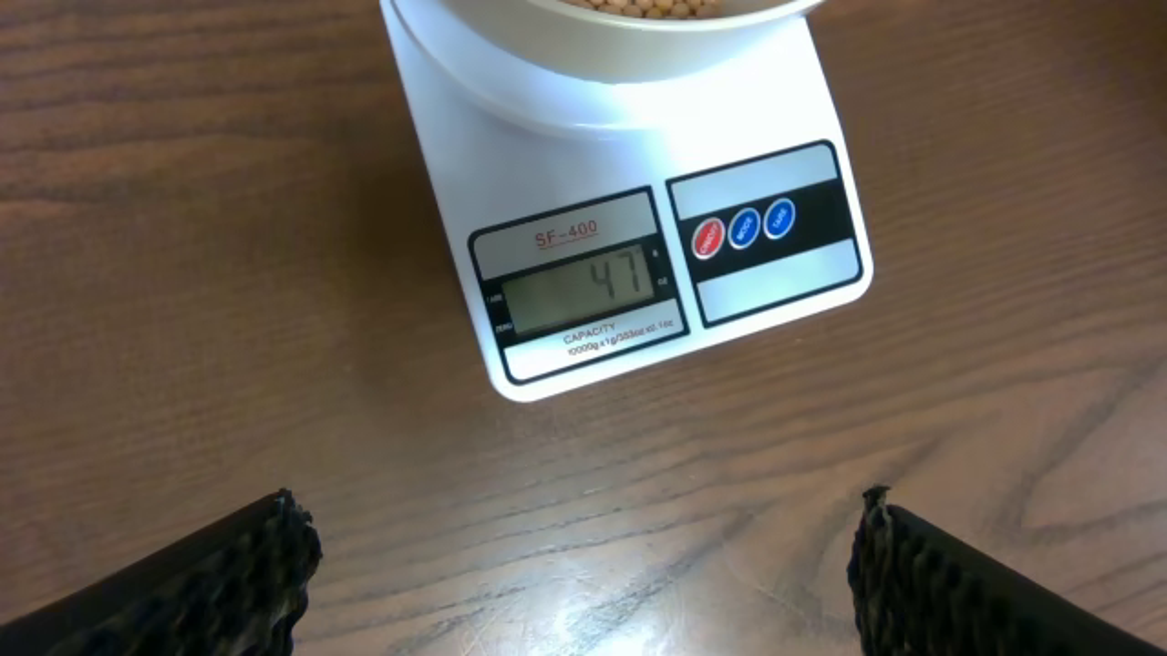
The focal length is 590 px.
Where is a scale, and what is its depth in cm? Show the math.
Pixel: (650, 201)
Edges: (440, 205), (828, 93)
Size in pixels = √((828 - 440)² + (205 - 93)²) = 404 px
Real size ≈ 14.9 cm
Depth = focal length × real size / size in pixels = 590 × 14.9 / 404 = 21.8 cm
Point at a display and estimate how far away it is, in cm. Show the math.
Pixel: (602, 283)
Edges: (510, 309), (646, 270)
Size in pixels = √((646 - 510)² + (309 - 270)²) = 141 px
Real size ≈ 5.0 cm
Depth = focal length × real size / size in pixels = 590 × 5.0 / 141 = 20.9 cm
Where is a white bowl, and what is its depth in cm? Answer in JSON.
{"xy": [597, 46], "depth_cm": 14.1}
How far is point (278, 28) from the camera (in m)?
0.219
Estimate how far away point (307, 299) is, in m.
0.213
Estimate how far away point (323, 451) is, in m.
0.209
